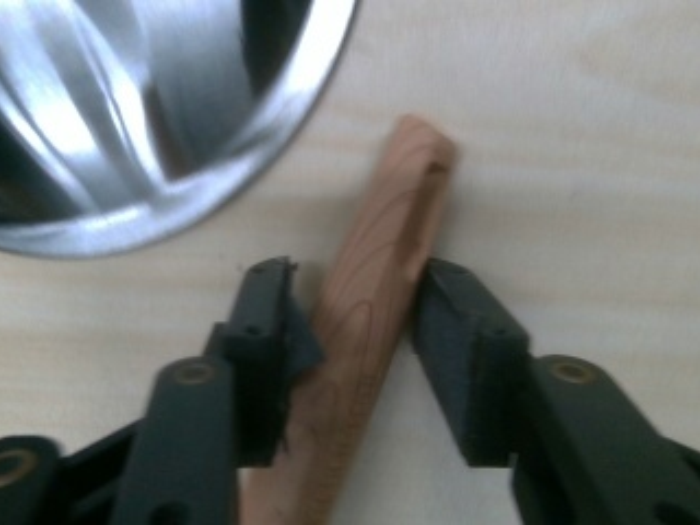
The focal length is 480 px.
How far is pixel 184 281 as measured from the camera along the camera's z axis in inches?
4.86

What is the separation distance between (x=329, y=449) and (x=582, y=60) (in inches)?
4.06

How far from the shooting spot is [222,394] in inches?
2.52

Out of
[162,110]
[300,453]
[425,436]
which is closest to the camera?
[300,453]

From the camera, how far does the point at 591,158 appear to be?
11.9cm

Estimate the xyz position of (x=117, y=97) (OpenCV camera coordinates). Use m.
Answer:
(-0.058, -0.041, 0.112)

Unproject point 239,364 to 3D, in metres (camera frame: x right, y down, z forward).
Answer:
(-0.017, 0.016, 0.073)

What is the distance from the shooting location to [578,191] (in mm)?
120

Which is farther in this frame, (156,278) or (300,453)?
(156,278)

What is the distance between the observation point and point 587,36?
0.113 m

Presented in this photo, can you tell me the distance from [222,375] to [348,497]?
9.0 cm

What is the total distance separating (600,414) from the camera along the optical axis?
64mm

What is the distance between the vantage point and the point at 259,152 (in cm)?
11.7

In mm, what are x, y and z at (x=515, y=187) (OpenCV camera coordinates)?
(40, -18, 120)

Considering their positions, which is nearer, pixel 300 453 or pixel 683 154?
pixel 300 453

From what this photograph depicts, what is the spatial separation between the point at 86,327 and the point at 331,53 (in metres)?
0.097

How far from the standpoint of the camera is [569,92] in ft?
0.379

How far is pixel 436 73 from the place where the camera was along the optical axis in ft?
0.374

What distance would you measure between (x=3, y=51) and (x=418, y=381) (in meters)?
0.136

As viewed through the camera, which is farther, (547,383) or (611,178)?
(611,178)

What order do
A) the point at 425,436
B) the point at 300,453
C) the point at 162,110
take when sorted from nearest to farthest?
the point at 300,453, the point at 162,110, the point at 425,436

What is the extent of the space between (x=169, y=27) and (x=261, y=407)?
9.1 centimetres

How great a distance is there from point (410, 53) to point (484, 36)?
0.68 inches
